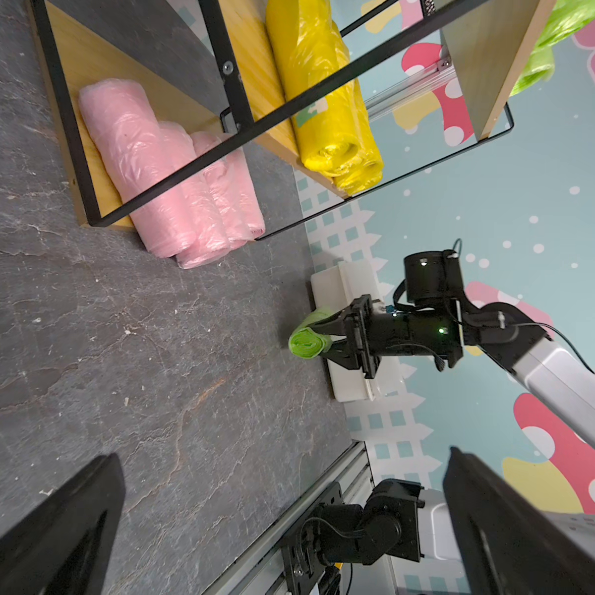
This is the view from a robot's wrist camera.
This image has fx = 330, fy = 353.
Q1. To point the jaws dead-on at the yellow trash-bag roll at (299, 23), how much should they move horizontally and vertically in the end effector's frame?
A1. Right by 0.016 metres; up by 0.143 metres.

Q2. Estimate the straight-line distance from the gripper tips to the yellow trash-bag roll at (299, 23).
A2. 0.289 metres.

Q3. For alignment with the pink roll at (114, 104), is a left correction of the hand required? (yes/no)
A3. Yes.

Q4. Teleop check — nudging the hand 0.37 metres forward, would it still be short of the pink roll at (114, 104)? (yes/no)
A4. No.

